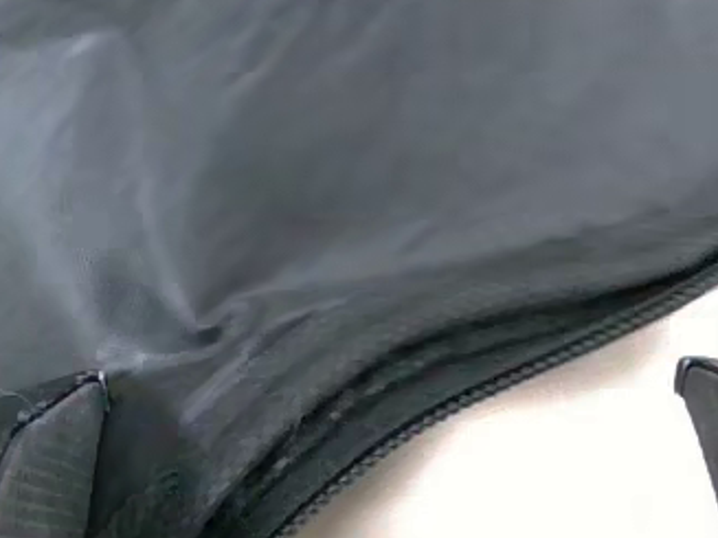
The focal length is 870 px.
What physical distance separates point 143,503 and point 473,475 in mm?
44

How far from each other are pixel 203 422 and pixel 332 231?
32 millimetres

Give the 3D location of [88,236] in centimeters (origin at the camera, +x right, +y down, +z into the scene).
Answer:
(-3.6, -0.4, 11.4)

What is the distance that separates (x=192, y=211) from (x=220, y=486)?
37 mm

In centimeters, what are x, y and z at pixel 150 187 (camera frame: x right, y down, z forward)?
(-2.9, -1.1, 11.8)

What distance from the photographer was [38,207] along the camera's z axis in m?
0.114

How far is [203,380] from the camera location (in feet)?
0.356

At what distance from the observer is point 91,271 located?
113 millimetres

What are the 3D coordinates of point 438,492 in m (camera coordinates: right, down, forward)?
(0.011, 0.031, 0.117)

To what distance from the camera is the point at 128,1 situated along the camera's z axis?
0.128 metres

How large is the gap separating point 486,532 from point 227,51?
7.8cm

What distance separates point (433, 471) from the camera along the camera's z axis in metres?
0.116

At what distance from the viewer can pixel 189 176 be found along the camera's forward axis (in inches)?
4.69

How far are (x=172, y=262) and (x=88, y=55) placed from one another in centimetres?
3.4

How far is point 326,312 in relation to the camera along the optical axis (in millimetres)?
114

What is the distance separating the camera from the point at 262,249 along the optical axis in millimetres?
117

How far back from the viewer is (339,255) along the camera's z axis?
0.118 metres

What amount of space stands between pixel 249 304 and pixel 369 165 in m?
0.027
